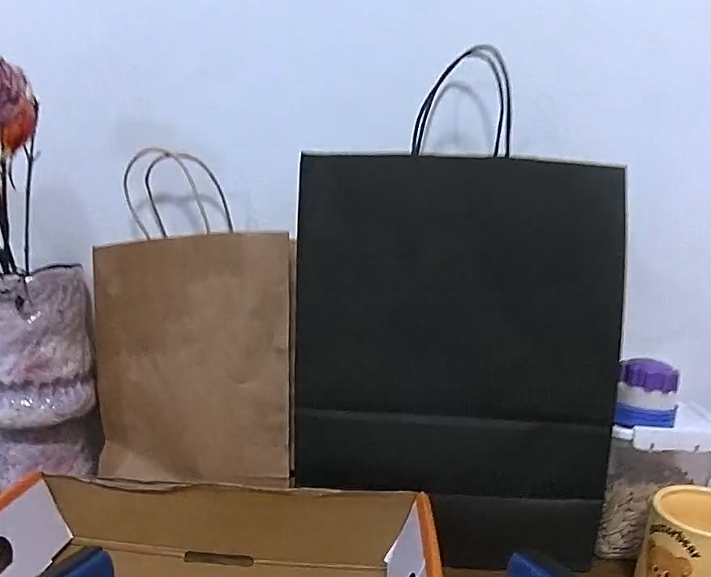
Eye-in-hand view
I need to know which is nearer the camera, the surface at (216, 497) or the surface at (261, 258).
the surface at (216, 497)
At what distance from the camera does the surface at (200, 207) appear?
approximately 58.4 cm
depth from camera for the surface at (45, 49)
approximately 59.2 cm
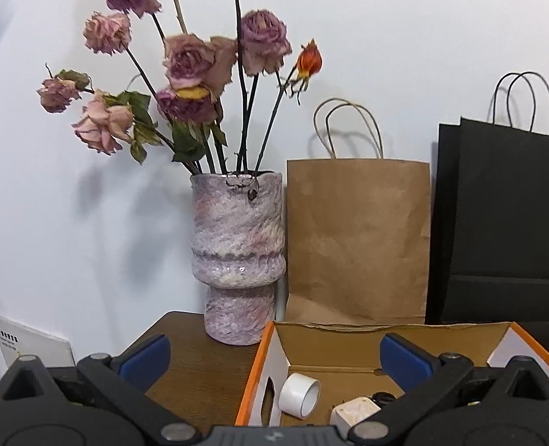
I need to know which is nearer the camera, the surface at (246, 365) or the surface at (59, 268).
the surface at (246, 365)
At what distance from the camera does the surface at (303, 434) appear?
approximately 5.5 cm
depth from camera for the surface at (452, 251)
approximately 37.1 cm
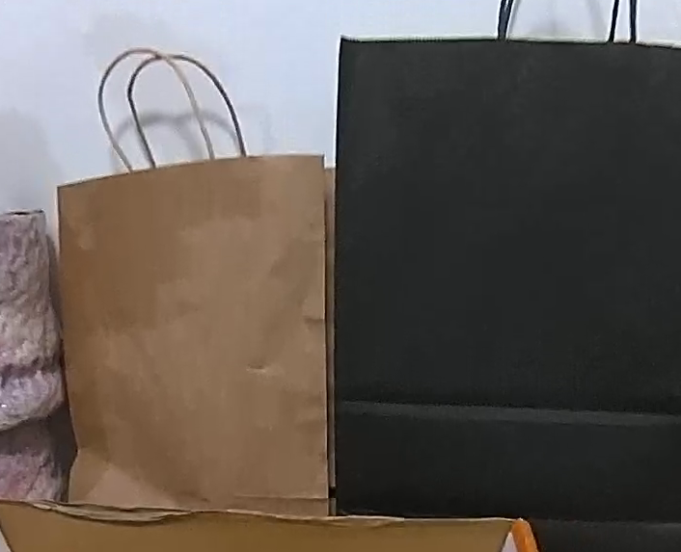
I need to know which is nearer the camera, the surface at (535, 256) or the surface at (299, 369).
the surface at (535, 256)
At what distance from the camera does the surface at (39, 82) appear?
approximately 53.6 cm
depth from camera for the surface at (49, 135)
approximately 53.9 cm
